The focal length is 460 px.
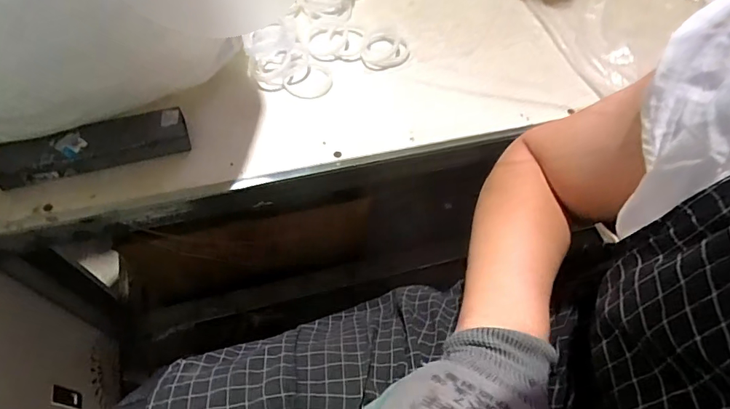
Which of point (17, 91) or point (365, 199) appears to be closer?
point (17, 91)

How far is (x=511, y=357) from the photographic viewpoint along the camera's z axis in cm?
27.9

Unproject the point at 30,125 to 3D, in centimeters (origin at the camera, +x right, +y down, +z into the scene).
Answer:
(-34.4, -8.1, 46.9)

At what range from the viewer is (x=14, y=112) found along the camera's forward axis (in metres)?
0.439

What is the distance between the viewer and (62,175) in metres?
0.507

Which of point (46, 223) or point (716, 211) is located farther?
point (46, 223)

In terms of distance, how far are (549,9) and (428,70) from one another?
0.272 m

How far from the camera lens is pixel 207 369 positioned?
0.407m

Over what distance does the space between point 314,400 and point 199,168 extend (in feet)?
0.988

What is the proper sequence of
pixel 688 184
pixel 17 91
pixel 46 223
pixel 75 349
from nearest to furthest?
1. pixel 688 184
2. pixel 17 91
3. pixel 46 223
4. pixel 75 349

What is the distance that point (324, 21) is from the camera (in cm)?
74.6

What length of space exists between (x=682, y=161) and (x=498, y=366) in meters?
0.152

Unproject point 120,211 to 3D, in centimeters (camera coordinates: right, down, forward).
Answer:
(-27.7, 0.7, 51.8)

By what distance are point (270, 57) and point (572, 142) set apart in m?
0.432

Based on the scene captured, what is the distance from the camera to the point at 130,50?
1.469 ft

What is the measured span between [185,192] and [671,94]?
1.536ft

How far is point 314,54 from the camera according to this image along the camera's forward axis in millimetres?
674

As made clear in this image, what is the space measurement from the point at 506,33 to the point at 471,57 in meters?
0.092

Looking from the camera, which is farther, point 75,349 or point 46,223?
point 75,349

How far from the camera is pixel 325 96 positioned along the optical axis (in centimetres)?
64.5

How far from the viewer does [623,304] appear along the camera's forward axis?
27.6cm

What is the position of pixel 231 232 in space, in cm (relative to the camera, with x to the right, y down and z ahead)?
(-24.3, 5.1, 83.4)

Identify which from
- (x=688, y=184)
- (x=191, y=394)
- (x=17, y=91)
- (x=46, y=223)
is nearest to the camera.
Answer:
(x=688, y=184)
